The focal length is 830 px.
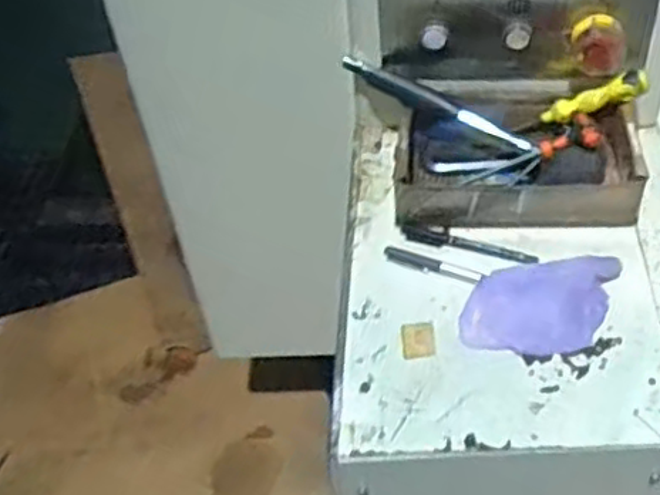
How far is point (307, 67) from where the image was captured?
1364mm

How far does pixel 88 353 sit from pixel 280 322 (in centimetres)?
41.6

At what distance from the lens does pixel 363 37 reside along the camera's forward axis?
2.831 feet

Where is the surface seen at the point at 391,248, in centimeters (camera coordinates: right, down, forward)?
(6.3, 0.0, 81.9)

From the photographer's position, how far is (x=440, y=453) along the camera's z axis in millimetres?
684

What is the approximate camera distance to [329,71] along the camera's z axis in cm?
139.4

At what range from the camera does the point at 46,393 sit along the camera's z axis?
5.702 feet

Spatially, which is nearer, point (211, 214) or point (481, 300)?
point (481, 300)

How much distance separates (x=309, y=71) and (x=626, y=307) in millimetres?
779

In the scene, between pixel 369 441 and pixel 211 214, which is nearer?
pixel 369 441

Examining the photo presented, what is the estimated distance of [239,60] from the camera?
1.279 m

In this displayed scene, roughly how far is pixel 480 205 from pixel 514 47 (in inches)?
6.83

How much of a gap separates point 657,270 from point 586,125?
0.521 feet

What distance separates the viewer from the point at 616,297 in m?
0.754

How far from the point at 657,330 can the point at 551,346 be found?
10.2cm

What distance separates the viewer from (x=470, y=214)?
2.685ft

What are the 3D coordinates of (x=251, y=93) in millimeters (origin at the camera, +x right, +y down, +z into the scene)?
(-120, -247, 1336)

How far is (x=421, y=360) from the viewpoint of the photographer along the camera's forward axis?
741mm

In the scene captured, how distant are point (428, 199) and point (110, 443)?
1060 mm

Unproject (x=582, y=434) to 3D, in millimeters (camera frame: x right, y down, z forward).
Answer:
(210, 155, 678)
